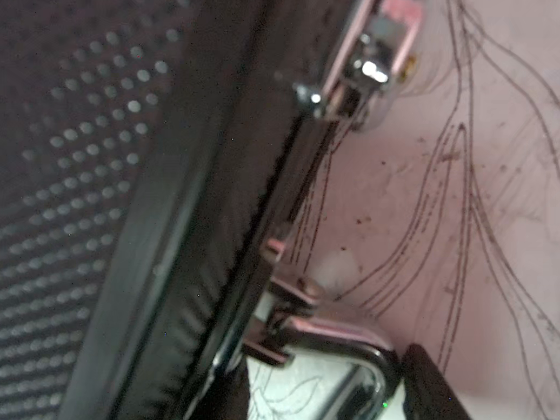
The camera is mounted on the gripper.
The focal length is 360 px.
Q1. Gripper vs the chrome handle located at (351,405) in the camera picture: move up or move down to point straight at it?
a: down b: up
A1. a

